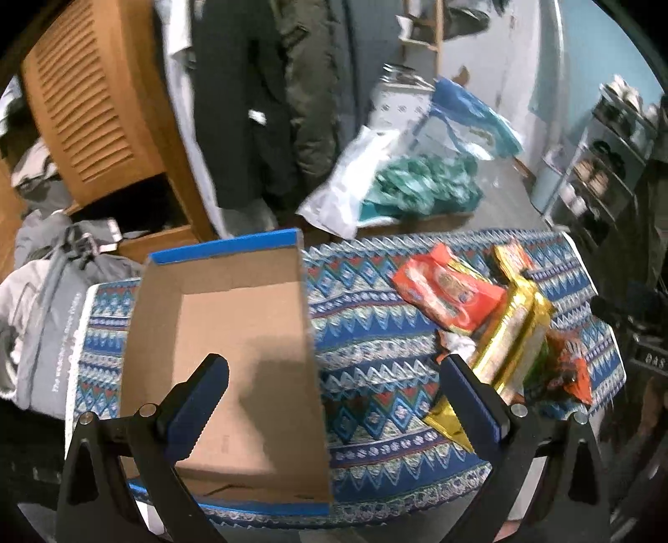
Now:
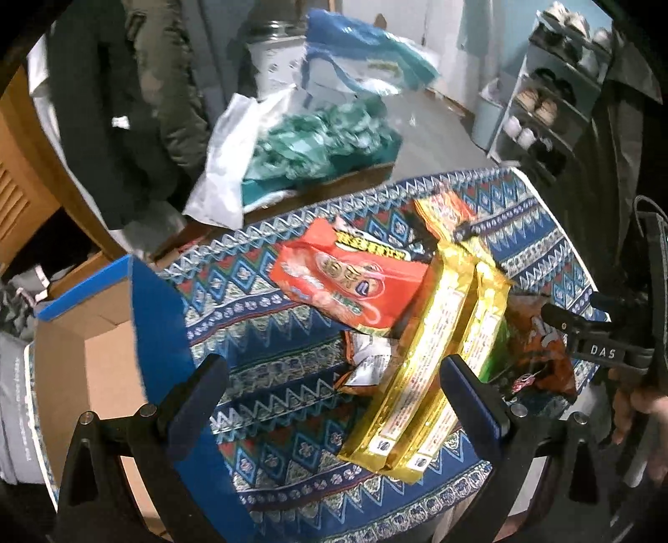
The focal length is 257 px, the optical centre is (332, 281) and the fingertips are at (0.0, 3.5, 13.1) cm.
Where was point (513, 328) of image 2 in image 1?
[550, 347]
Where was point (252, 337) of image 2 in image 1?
[374, 319]
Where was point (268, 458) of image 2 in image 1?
[371, 415]
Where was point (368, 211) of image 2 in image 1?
[460, 248]
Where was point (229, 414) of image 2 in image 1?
[341, 377]
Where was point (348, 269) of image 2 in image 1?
[457, 281]
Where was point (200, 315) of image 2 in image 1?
[326, 296]
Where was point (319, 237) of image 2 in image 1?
[439, 256]
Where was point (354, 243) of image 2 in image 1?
[456, 267]
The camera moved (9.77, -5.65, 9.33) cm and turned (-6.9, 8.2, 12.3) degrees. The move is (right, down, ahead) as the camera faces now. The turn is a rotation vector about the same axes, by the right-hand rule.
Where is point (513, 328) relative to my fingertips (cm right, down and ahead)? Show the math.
In image 1: (550, 347)
Lens distortion: significant, but it mostly cancels in the depth
With the camera's turn undone = (550, 347) rotated by (6.9, -8.2, -12.3) degrees = (496, 272)
Disparity in y = 272 - 328 = -56 px
Pixels from centre = 272 - 281 = -9 px
Depth = (focal length · move down - pixels from centre · move ahead) / disparity = (257 · (-5.65) - (-9) · 9.33) / (-56) = (-1452.05 - (-83.97)) / (-56) = -1368.08 / (-56) = 24.4 cm
Right of the camera ≈ 21.4 cm
Down from the camera ≈ 5.6 cm
From the fingertips = (right, down, depth) - fingertips = (21.4, 5.6, 24.4) - (0.0, 3.5, 13.1) = (21.4, 2.1, 11.3) cm
Between the fingers? no
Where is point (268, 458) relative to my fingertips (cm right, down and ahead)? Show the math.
In image 1: (371, 415)
Lens distortion: too large to triangulate
Depth by eye ≈ 20.2 cm
Right of the camera ≈ -6.3 cm
Down from the camera ≈ 17.3 cm
From the fingertips = (right, down, depth) - fingertips = (-6.3, 17.3, 20.2) - (0.0, 3.5, 13.1) = (-6.3, 13.8, 7.1) cm
Between the fingers? no
